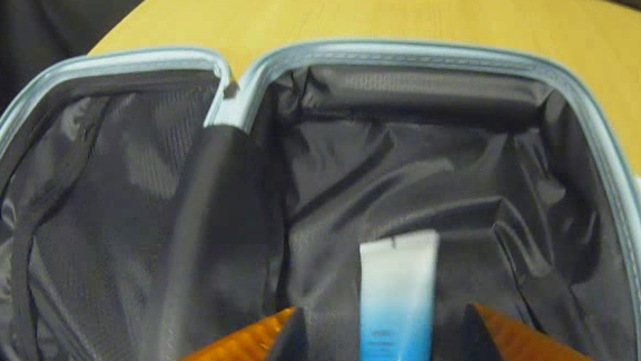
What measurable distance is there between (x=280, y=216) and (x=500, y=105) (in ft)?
0.567

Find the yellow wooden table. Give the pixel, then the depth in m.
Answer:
(456, 19), 0.356 m

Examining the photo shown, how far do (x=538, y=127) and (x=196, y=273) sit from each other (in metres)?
0.247

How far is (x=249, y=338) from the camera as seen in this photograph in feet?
0.393

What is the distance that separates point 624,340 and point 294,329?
0.172 metres

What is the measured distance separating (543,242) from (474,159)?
8.2 centimetres

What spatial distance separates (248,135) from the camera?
19.5 centimetres

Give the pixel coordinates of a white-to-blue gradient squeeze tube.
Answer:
[395, 331]

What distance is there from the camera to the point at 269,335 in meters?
0.124

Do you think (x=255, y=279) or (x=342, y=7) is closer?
(x=255, y=279)

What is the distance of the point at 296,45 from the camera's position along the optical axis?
0.219 m

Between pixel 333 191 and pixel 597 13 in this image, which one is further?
pixel 597 13

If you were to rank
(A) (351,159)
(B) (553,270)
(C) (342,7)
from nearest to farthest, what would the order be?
(B) (553,270)
(A) (351,159)
(C) (342,7)

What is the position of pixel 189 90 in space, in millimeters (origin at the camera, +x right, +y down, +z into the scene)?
(-104, -76, 256)

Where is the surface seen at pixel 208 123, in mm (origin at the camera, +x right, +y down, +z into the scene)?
(-65, -36, 196)

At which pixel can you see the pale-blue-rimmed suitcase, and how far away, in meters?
[301,208], 0.226 meters

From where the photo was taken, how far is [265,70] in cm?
21.6

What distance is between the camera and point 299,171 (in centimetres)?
23.8

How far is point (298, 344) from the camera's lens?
0.134 m

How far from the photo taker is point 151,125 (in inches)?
9.78
